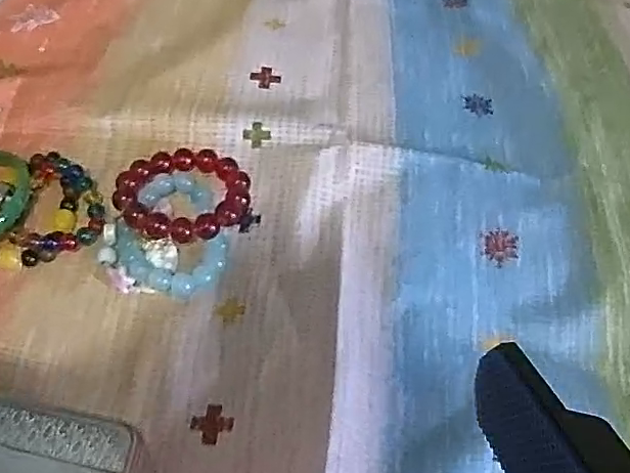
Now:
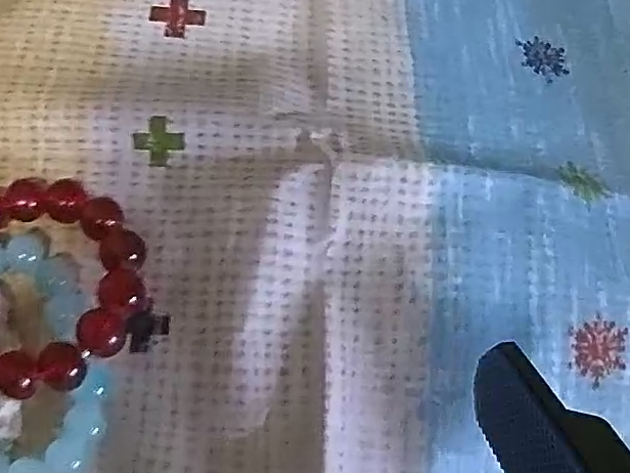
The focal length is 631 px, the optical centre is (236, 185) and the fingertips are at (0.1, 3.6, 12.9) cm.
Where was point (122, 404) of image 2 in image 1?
[235, 252]
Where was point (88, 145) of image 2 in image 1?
[218, 135]
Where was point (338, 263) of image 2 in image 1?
[349, 193]
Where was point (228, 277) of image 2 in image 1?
[292, 195]
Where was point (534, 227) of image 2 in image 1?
[459, 182]
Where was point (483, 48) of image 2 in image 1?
[439, 95]
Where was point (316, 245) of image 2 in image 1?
[338, 184]
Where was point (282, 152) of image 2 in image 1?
[322, 141]
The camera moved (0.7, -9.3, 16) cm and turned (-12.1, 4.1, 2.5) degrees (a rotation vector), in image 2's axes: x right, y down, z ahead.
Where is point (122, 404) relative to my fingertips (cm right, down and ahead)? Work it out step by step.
Match in image 1: (235, 252)
Lens distortion: noticeable, but triangulation still works here
Corrected for the turn = (235, 252) rotated by (12.1, -4.1, -2.5) degrees = (190, 119)
Disparity in y = 119 - 404 = -285 px
Pixels from centre = 119 - 185 = -66 px
Depth = (focal length * move down - pixels from centre * move ahead) / disparity = (631 * (-9.3) - (-66) * 16) / (-285) = (-5868.3 - (-1056)) / (-285) = -4812.3 / (-285) = 16.9 cm
Right of the camera: about -3.2 cm
Down from the camera: about 6.2 cm
From the fingertips = (right, down, depth) - fingertips = (-3.2, 6.2, 16.9) - (0.1, 3.6, 12.9) = (-3.3, 2.6, 4.0) cm
Between the fingers? no
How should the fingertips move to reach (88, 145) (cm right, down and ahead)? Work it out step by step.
Match in image 1: (218, 135)
Lens distortion: small
Corrected for the turn = (218, 135) rotated by (12.1, -4.1, -2.5) degrees = (166, -2)
Disparity in y = -2 - 145 = -147 px
Pixels from centre = -2 - 185 = -187 px
Depth = (focal length * move down - pixels from centre * move ahead) / disparity = (631 * (-9.3) - (-187) * 16) / (-147) = (-5868.3 - (-2992)) / (-147) = -2876.3 / (-147) = 19.6 cm
Right of the camera = (x - centre x) * depth / focal length = (88 - 236) * 19.6 / 631 = -4.6 cm
Down from the camera = (y - centre y) * depth / focal length = (145 - 185) * 19.6 / 631 = -1.2 cm
From the fingertips = (right, down, depth) - fingertips = (-4.6, -1.2, 19.6) - (0.1, 3.6, 12.9) = (-4.7, -4.8, 6.7) cm
Between the fingers? no
